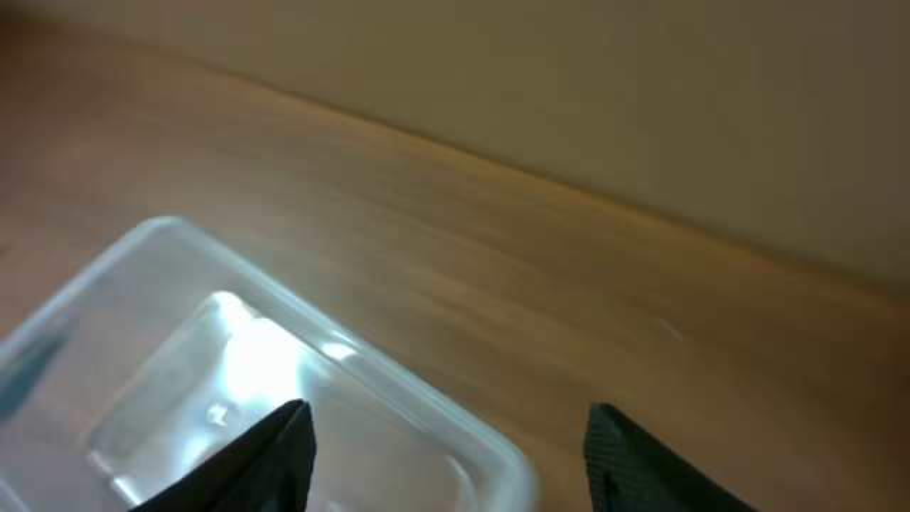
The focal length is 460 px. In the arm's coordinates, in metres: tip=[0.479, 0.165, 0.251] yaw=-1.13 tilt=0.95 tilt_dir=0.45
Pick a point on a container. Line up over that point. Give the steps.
Container: pixel (175, 343)
Going straight down, the gripper lands at: (458, 492)
Gap right in the picture ≈ -0.241 m
Gap up in the picture ≈ 0.112 m
Picture right, in the arm's axes = (cos(yaw), sin(yaw)) = (cos(-1.13), sin(-1.13)) = (0.427, -0.904)
Picture up, in the arm's axes = (-sin(yaw), cos(yaw)) = (0.904, 0.427)
Move = gap right × picture right + gap up × picture up = -0.241 × (0.427, -0.904) + 0.112 × (0.904, 0.427) = (-0.002, 0.266) m
Target = tip + move = (0.479, 0.165) + (-0.002, 0.266) = (0.477, 0.431) m
Distance to move = √((-0.002)² + 0.266²) = 0.266 m
Lined up already (within 0.02 m)? 0.266 ≥ 0.02, so no
